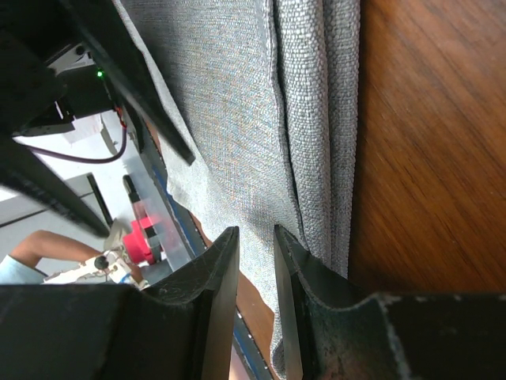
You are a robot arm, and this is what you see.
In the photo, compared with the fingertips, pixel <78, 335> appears lower.
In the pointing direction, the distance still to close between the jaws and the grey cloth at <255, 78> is 24 mm.
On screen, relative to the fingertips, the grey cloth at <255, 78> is higher.
